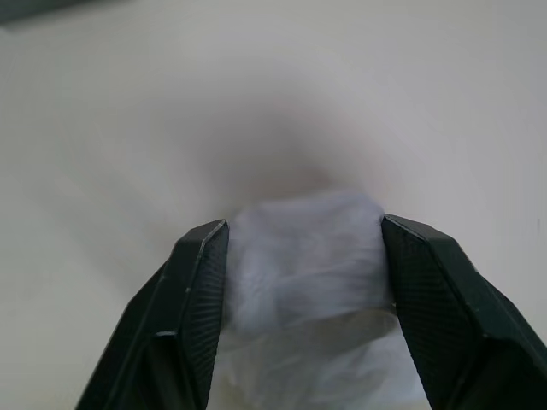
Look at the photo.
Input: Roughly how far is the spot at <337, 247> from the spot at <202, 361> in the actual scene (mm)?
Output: about 42 mm
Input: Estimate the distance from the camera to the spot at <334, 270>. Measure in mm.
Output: about 84 mm
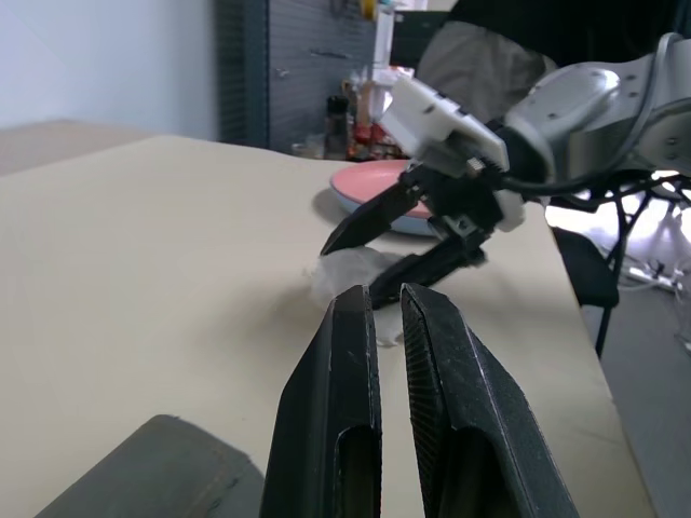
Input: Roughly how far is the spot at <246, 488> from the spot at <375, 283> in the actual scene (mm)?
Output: about 129 mm
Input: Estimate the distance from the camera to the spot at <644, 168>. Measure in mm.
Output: about 242 mm
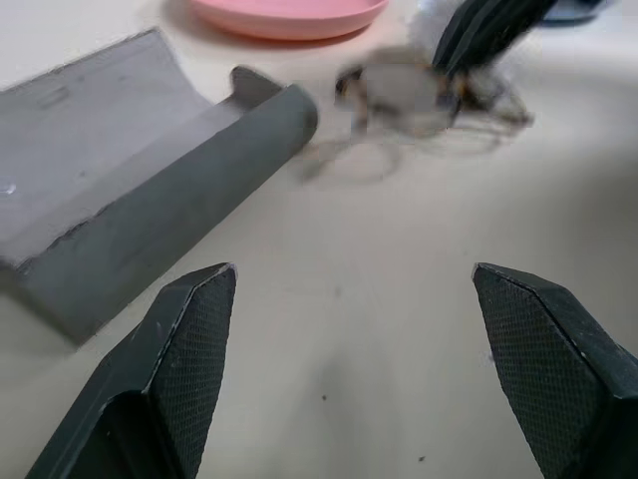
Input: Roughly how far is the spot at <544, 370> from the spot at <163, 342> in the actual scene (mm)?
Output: about 67 mm
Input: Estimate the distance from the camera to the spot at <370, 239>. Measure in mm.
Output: about 174 mm
